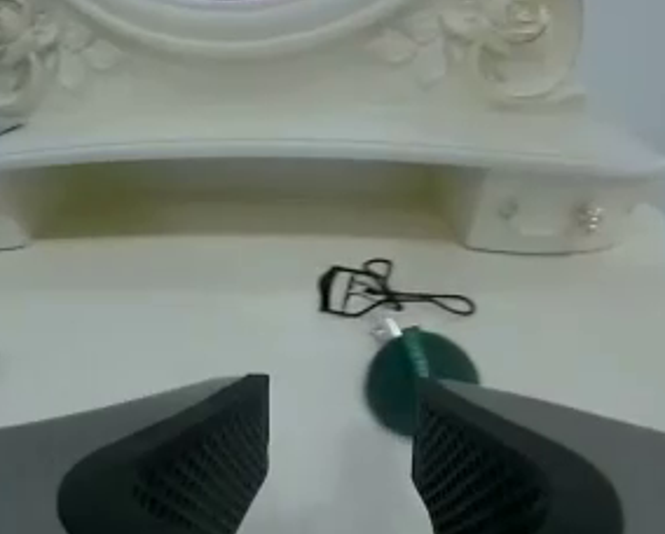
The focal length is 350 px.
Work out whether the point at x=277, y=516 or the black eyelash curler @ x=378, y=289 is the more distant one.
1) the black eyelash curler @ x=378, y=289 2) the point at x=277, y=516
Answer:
1
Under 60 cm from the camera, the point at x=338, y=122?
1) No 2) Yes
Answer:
2
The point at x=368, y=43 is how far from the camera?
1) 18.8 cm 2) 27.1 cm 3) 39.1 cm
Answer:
2
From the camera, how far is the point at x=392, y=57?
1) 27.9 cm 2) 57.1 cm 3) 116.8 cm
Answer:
1
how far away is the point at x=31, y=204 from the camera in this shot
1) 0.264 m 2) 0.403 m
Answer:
1
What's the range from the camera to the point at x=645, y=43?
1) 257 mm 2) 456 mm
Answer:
1
